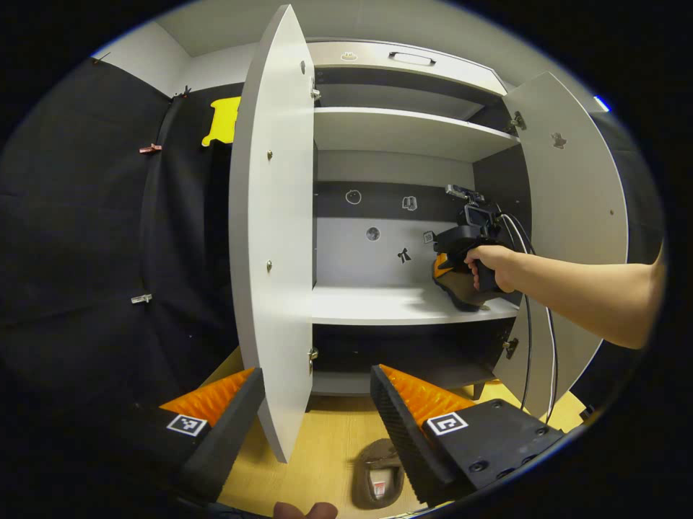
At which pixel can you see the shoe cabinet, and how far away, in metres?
(404,130), 0.464 metres

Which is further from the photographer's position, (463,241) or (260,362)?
(463,241)

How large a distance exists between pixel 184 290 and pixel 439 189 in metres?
1.07

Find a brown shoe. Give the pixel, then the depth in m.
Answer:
(458, 288), 0.458 m

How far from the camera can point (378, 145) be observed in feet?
1.90

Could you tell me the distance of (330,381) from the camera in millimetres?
481

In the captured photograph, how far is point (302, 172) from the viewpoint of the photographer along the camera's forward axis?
0.29m

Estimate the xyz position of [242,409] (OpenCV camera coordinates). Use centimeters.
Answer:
(-5.2, 9.2, 8.9)

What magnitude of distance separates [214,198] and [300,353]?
2.665 feet

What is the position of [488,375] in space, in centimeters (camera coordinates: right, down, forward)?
(40.0, 34.6, 46.4)

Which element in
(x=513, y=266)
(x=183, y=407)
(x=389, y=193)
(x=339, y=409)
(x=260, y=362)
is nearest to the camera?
(x=183, y=407)

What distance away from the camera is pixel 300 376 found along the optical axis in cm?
32.9

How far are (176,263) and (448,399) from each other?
102.5 centimetres

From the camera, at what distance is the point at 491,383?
0.57 metres

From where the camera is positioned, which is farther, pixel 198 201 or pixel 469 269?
pixel 198 201

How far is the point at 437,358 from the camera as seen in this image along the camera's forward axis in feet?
1.90

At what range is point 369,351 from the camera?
0.63m

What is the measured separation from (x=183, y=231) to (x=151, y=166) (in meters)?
0.39

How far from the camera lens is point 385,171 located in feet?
2.16
